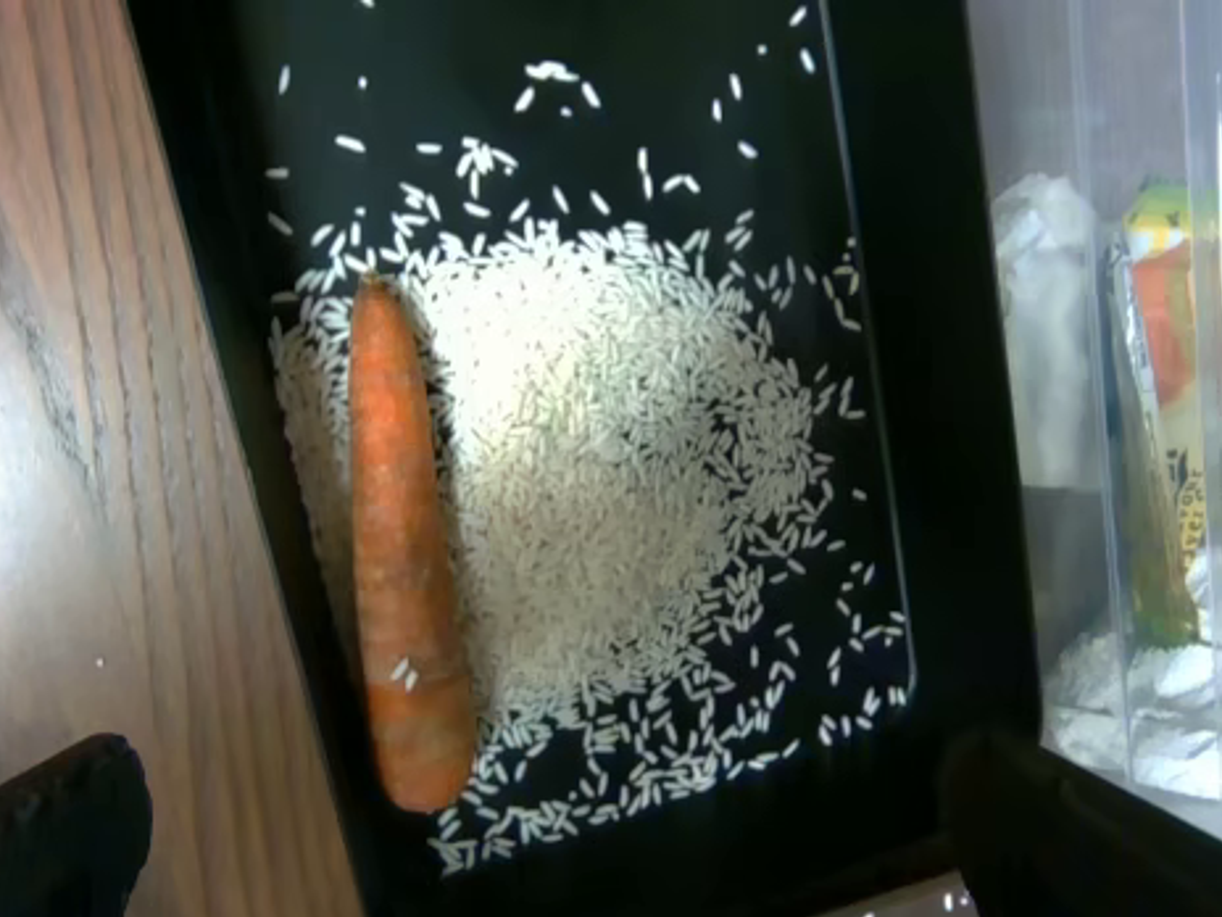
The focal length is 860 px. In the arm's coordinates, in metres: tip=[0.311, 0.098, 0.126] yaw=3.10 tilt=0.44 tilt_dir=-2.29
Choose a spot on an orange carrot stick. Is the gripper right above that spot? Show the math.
Orange carrot stick: pixel (406, 588)
Spot straight below the gripper: (398, 562)
Gap right in the image ≈ 0.002 m
Gap up in the image ≈ -0.006 m
Image right, in the arm's axes = (cos(yaw), sin(yaw)) = (cos(3.10), sin(3.10)) = (-0.999, 0.042)
Image up, in the arm's axes = (-sin(yaw), cos(yaw)) = (-0.042, -0.999)
Move = gap right × image right + gap up × image up = 0.002 × (-0.999, 0.042) + (-0.006) × (-0.042, -0.999) = (-0.002, 0.006) m
New position = tip + move = (0.311, 0.098) + (-0.002, 0.006) = (0.309, 0.104) m
Length of the move = √((-0.002)² + 0.006²) = 0.006 m
Lined up (within 0.02 m)? 0.006 < 0.02, so yes
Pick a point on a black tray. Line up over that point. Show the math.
Black tray: pixel (786, 844)
Spot straight below the gripper: (398, 562)
Gap right in the image ≈ 0.121 m
Gap up in the image ≈ -0.100 m
Image right, in the arm's axes = (cos(yaw), sin(yaw)) = (cos(3.10), sin(3.10)) = (-0.999, 0.042)
Image up, in the arm's axes = (-sin(yaw), cos(yaw)) = (-0.042, -0.999)
Move = gap right × image right + gap up × image up = 0.121 × (-0.999, 0.042) + (-0.100) × (-0.042, -0.999) = (-0.117, 0.105) m
New position = tip + move = (0.311, 0.098) + (-0.117, 0.105) = (0.194, 0.203) m
Length of the move = √((-0.117)² + 0.105²) = 0.157 m
Lined up before moving (within 0.02 m)? 0.157 ≥ 0.02, so no
